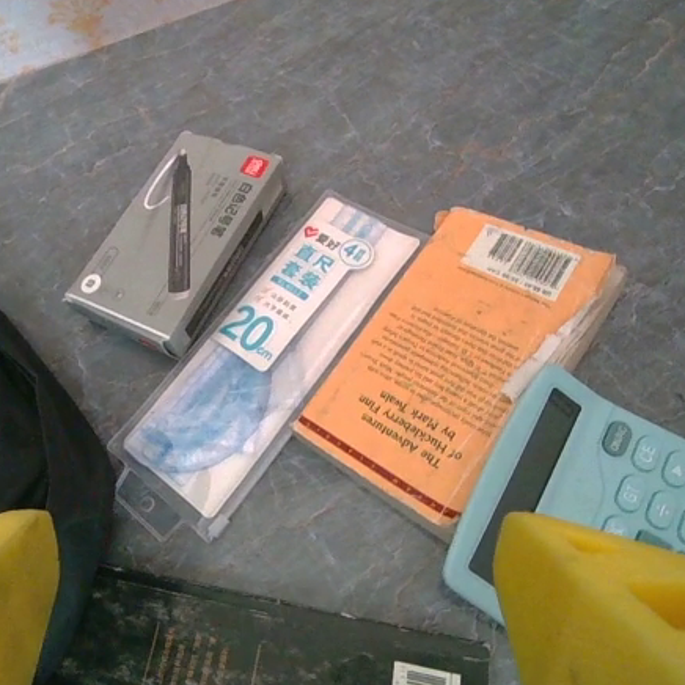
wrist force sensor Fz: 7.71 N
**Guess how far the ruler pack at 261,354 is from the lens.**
Close to 37.3 cm.

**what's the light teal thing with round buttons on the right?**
It's a calculator.

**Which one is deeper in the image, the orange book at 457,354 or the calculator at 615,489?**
The orange book is the more distant one.

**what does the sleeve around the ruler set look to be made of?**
It looks like clear plastic.

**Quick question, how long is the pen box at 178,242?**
Estimated 15.0 cm.

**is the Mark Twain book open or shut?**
The book is shut, lying flat on the surface.

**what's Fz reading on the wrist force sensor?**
The wrist force sensor reads 7.71 N for Fz.

